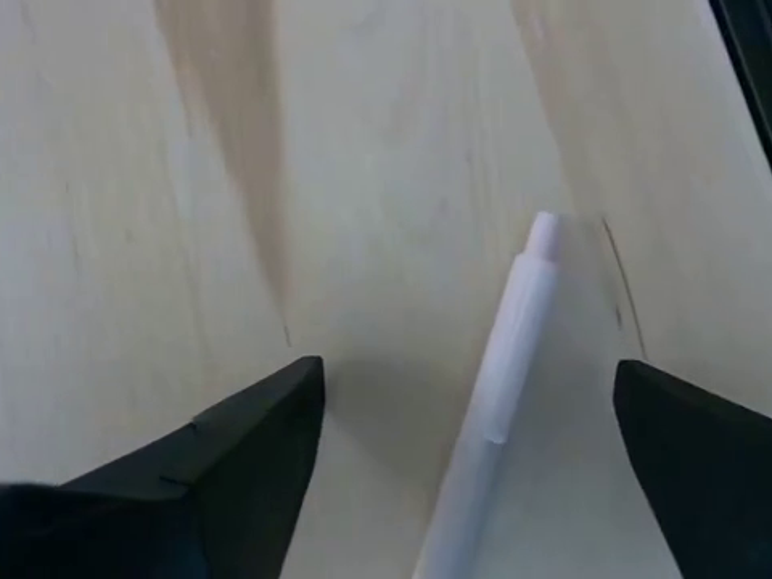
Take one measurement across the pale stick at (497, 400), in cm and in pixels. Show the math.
True size ~ 1.0 cm
Edge pixels: (473, 393), (514, 406)
Size in the image = sqrt((514 - 473)**2 + (406 - 393)**2) = 43 px
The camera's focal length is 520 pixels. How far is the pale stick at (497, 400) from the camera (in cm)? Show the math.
Depth = focal length * true size / size in the image = 520 * 1.0 / 43 = 12.1 cm
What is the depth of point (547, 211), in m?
0.132
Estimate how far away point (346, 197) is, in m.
0.127
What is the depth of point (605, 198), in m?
0.133
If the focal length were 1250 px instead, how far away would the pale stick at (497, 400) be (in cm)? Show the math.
Depth = focal length * true size / size in the image = 1250 * 1.0 / 43 = 29.1 cm
